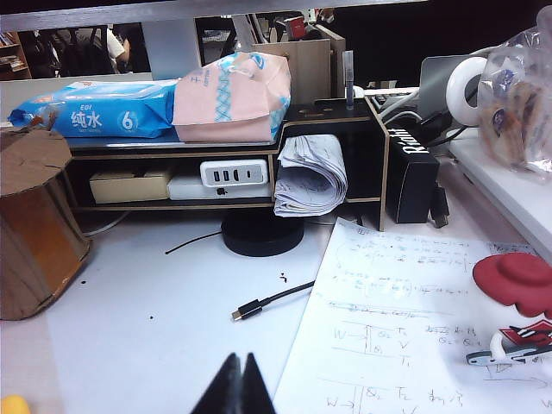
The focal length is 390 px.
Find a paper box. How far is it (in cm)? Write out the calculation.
Pixel: (34, 234)
Endpoints: (45, 129), (45, 308)
Span in pixels = 308 - 129 = 179 px
Actual span ≈ 16.9 cm
Depth = focal length · actual span / span in pixels = 390 · 16.9 / 179 = 36.8 cm
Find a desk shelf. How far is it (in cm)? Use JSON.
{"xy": [233, 153], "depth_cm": 43.4}
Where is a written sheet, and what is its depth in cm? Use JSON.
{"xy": [405, 328], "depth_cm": 32.9}
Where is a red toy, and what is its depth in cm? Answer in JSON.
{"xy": [517, 279], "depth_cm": 26.9}
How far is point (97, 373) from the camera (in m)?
0.308
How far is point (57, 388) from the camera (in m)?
0.297
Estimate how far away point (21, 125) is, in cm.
46.8
